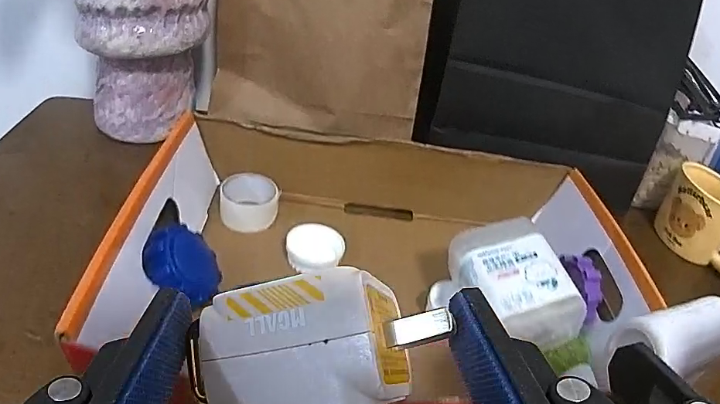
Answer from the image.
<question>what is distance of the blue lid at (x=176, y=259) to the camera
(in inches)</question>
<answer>~10.3 in</answer>
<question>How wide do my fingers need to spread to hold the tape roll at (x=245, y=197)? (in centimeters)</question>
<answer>~4.3 cm</answer>
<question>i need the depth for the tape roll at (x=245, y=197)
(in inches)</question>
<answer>~14.2 in</answer>
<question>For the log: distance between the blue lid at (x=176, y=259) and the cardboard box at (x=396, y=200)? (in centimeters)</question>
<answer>~19.7 cm</answer>
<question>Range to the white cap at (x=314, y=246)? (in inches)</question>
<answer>~12.8 in</answer>
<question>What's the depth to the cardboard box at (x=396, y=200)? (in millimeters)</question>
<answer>~391 mm</answer>
